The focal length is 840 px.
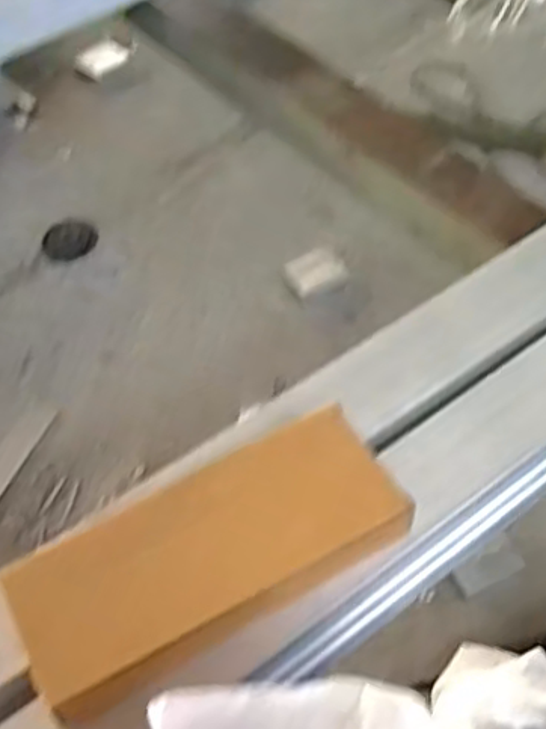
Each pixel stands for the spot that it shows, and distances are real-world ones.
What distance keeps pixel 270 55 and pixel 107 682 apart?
85.5 cm

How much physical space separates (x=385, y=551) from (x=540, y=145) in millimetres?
1297

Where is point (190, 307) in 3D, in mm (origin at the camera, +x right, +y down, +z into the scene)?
(-136, -92, 1492)

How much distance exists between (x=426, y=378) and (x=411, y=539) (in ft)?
0.467

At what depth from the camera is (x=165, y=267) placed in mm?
1563

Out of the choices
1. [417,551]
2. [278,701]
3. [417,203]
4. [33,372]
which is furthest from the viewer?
[33,372]

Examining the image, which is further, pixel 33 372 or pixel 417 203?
pixel 33 372

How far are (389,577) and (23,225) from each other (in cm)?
124.4

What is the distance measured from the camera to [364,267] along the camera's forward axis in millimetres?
1472

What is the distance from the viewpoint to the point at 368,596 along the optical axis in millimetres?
554

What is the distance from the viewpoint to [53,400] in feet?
4.439

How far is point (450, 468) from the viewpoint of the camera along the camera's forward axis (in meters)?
0.579

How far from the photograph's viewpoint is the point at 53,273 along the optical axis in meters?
1.560

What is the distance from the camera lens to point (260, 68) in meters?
1.147

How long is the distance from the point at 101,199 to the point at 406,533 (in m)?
1.243

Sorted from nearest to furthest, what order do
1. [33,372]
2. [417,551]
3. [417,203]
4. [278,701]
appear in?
[278,701] < [417,551] < [417,203] < [33,372]

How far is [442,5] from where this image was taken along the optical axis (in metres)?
2.018

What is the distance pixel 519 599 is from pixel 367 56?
1195 mm

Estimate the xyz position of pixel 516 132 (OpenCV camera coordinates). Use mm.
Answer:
(479, -446, 1658)

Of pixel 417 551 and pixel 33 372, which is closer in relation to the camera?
pixel 417 551

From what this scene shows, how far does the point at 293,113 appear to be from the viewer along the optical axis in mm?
1126

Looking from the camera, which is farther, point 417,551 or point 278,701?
point 417,551

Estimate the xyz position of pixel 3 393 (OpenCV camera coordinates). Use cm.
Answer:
(-41.9, 5.2, 138.4)
